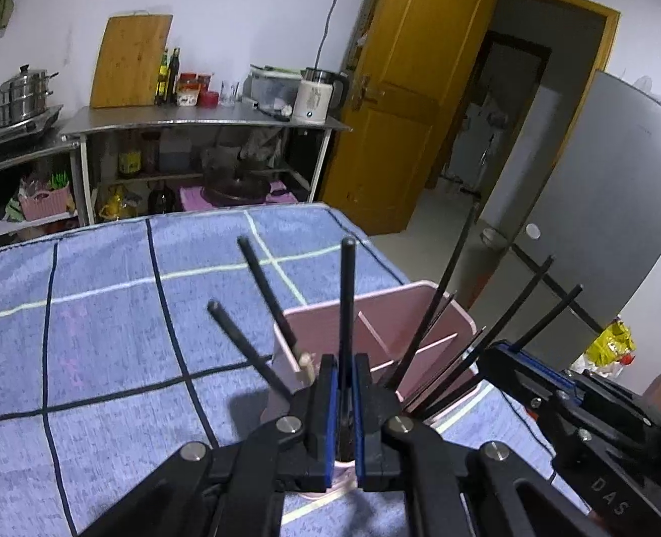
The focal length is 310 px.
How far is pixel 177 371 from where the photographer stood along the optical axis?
26.7 centimetres

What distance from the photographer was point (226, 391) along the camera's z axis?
0.27 m

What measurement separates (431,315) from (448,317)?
0.07 m

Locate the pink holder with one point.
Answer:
(377, 324)

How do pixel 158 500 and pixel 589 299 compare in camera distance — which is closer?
pixel 158 500

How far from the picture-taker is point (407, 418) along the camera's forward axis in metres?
0.08

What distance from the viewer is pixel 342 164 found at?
4.977ft

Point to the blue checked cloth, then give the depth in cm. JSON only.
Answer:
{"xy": [95, 330], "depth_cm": 26.8}

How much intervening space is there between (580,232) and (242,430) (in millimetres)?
1084

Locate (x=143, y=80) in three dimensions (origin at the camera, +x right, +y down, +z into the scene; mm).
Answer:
(-807, -817, 971)

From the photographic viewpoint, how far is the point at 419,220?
246.8 cm

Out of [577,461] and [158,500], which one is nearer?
[158,500]

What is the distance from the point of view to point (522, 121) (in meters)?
2.20

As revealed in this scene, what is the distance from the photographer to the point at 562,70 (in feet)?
5.56

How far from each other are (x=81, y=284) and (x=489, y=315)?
4.211 feet

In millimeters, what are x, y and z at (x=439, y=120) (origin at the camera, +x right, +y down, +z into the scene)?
(649, -911, 1653)

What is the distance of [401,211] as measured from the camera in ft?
6.73

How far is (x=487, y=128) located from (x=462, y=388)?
4.05m
